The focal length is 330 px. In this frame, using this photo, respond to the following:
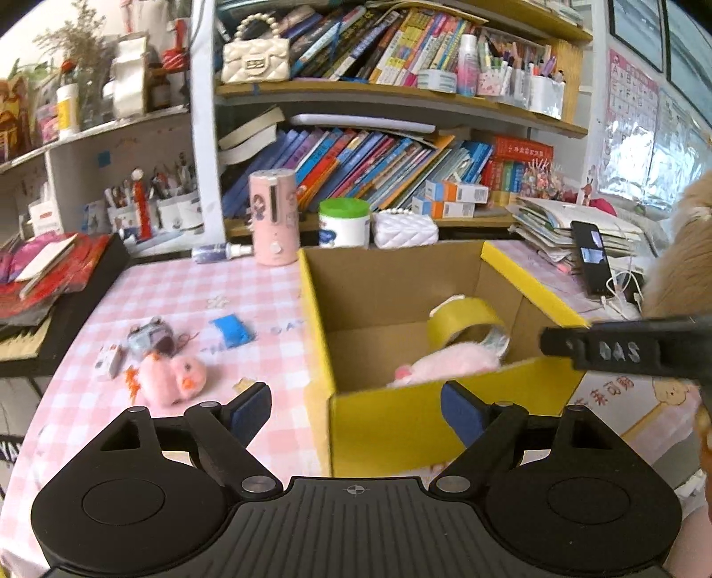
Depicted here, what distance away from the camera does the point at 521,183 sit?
75.5 cm

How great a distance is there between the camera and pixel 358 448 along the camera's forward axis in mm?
217

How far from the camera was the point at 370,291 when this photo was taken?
39.8 cm

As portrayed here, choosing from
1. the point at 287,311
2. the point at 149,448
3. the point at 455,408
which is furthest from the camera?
the point at 287,311

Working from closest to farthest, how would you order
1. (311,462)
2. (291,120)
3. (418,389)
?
(418,389) → (311,462) → (291,120)

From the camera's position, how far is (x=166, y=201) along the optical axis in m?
0.68

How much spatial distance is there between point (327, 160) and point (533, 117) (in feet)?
1.63

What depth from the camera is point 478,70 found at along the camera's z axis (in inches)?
22.30

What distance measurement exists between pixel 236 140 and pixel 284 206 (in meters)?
0.20

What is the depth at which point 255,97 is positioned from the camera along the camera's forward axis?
0.54 meters

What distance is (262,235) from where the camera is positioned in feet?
1.79

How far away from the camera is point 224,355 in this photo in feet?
1.23

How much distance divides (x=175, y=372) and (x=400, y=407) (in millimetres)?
226

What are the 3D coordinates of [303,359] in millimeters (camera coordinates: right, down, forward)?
(-63, 61, 375)

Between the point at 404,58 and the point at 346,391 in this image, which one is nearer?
the point at 346,391

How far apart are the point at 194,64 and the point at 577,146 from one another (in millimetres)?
940

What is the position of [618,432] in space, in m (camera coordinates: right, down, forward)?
(0.298, 0.144, 0.273)

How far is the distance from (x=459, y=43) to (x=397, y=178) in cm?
36.9

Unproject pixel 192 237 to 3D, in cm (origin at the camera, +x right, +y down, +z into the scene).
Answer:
(-38.2, -16.0, 68.9)

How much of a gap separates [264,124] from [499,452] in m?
0.66

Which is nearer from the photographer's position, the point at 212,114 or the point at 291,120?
the point at 212,114

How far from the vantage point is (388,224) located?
0.62 m

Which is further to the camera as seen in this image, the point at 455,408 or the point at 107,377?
the point at 107,377
